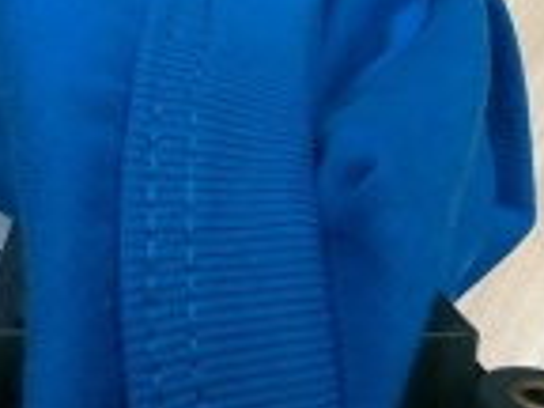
Comparing the point at x=402, y=311 and the point at x=508, y=341, the more distant object is the point at x=508, y=341.
Of the two, the point at x=523, y=39 and the point at x=379, y=326, the one nearest the camera is the point at x=379, y=326.
Straight-line distance, the point at x=508, y=341 to the point at x=402, y=311: 19.5 cm.
The 3D distance between the point at x=379, y=326 and the point at x=523, y=39 comes to 26.3 cm.
